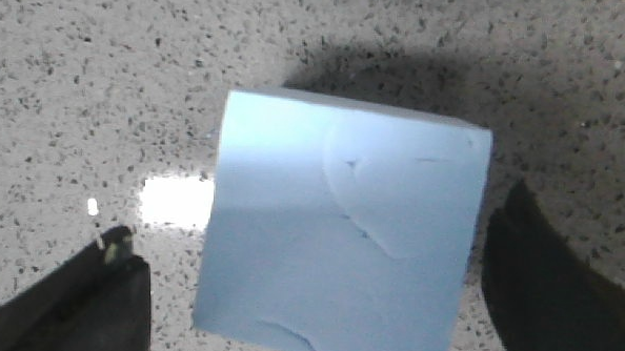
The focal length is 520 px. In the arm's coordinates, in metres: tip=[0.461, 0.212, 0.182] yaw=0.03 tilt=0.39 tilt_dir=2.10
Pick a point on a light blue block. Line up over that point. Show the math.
Light blue block: at (348, 199)
Where the gripper would land: (316, 258)
Offset right in the image ~ 0.007 m
Offset up in the image ~ 0.014 m
Image right, in the arm's axes = (cos(yaw), sin(yaw)) = (cos(0.03), sin(0.03)) = (1.000, 0.030)
Image up, in the arm's axes = (-sin(yaw), cos(yaw)) = (-0.030, 1.000)
Move = offset right * image right + offset up * image up = 0.007 * (1.000, 0.030) + 0.014 * (-0.030, 1.000) = (0.007, 0.014) m
New position = tip + move = (0.461, 0.212) + (0.007, 0.014) = (0.468, 0.226) m
Length of the move = sqrt(0.007**2 + 0.014**2) = 0.016 m
Lined up already (within 0.02 m)? 0.016 < 0.02, so yes
